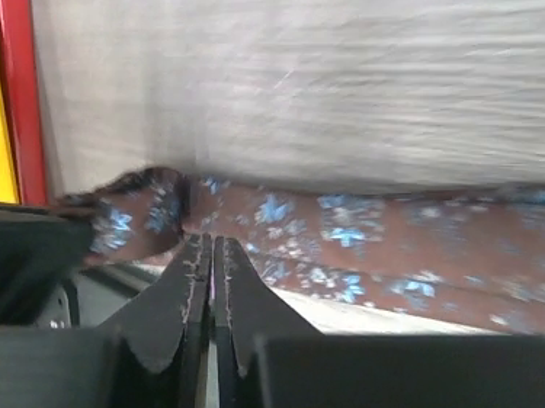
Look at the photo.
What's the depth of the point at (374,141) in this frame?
22.5 cm

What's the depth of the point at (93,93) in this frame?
33.1 cm

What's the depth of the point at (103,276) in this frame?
38.8 cm

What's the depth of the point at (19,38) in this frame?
34.8 cm

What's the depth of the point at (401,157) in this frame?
22.0 cm

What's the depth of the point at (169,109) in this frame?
29.4 cm

